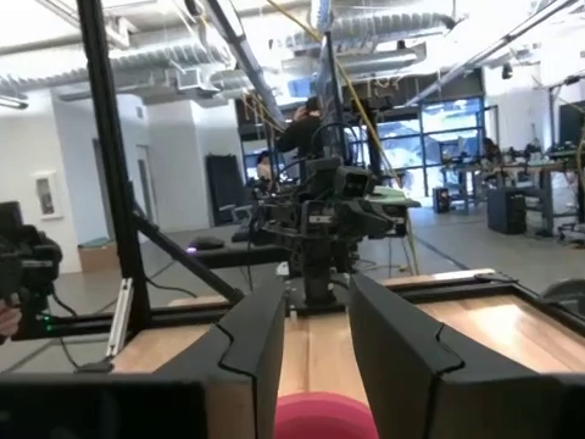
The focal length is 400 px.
[request] What's the camera's distance to the spot at (436, 64)?
[reply] ~17.7 feet
[request] What's the camera's distance to the spot at (390, 310)?
[reply] ~0.3 feet
[request] What's the camera's distance to the spot at (171, 185)?
[reply] ~19.0 feet
[request] What's the camera's distance to the spot at (1, 279)?
[reply] ~2.0 feet
[request] What's the camera's distance to the spot at (391, 61)?
[reply] ~17.0 feet
